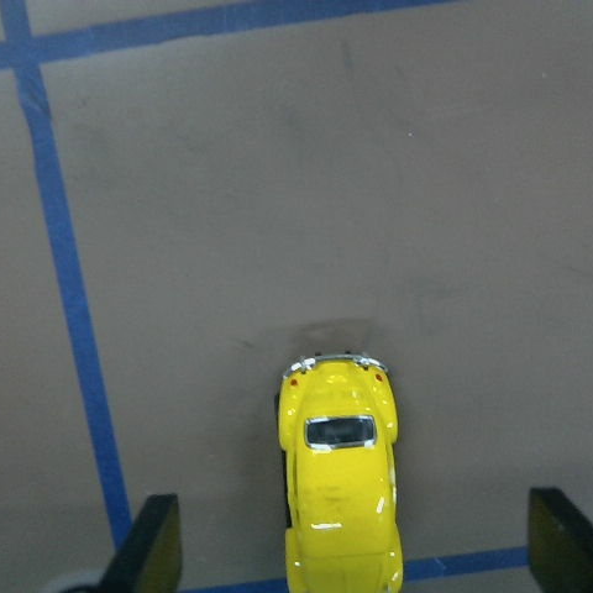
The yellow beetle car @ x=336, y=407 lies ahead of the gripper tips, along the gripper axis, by 49 millimetres.
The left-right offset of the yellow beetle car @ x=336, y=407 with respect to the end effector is 2 millimetres left.
